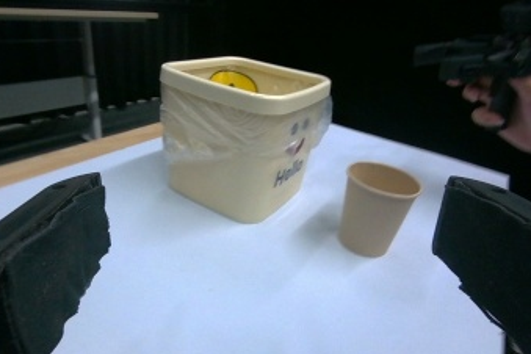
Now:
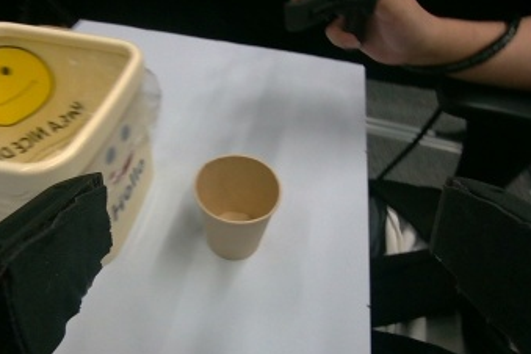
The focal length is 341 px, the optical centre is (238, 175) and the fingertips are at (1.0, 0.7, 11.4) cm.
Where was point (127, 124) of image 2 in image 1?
[309, 118]
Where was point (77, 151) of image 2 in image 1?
[281, 99]
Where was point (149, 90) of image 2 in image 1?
[326, 109]
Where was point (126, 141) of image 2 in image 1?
[303, 130]
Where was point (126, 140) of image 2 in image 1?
[304, 129]
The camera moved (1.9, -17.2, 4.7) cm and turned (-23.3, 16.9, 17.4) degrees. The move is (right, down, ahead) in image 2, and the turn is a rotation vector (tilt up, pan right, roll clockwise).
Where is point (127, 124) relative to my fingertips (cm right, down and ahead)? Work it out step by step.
In image 1: (309, 118)
Lens distortion: small
Corrected for the turn = (309, 118) rotated by (23.3, -16.9, -17.4) degrees = (163, -49)
Disparity in y = -49 - 124 = -173 px
Pixels from centre = -49 - 175 = -224 px
Depth = (focal length * move down - pixels from centre * move ahead) / disparity = (341 * (-17.2) - (-224) * 4.7) / (-173) = (-5865.2 - (-1052.8)) / (-173) = -4812.4 / (-173) = 27.8 cm
Right of the camera = (x - centre x) * depth / focal length = (127 - 238) * 27.8 / 341 = -9.0 cm
Down from the camera = (y - centre y) * depth / focal length = (124 - 175) * 27.8 / 341 = -4.2 cm
Offset = (right, down, depth) - fingertips = (-9.0, -4.2, 27.8) - (1.0, 0.7, 11.4) = (-10.0, -4.9, 16.4) cm
Would closing now pinch that exact spot? no
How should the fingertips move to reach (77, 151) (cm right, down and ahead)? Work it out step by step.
In image 1: (281, 99)
Lens distortion: small
Corrected for the turn = (281, 99) rotated by (23.3, -16.9, -17.4) degrees = (123, -69)
Disparity in y = -69 - 151 = -220 px
Pixels from centre = -69 - 175 = -244 px
Depth = (focal length * move down - pixels from centre * move ahead) / disparity = (341 * (-17.2) - (-244) * 4.7) / (-220) = (-5865.2 - (-1146.8)) / (-220) = -4718.4 / (-220) = 21.4 cm
Right of the camera = (x - centre x) * depth / focal length = (77 - 238) * 21.4 / 341 = -10.1 cm
Down from the camera = (y - centre y) * depth / focal length = (151 - 175) * 21.4 / 341 = -1.5 cm
Offset = (right, down, depth) - fingertips = (-10.1, -1.5, 21.4) - (1.0, 0.7, 11.4) = (-11.1, -2.2, 10.0) cm
Would closing now pinch that exact spot? no
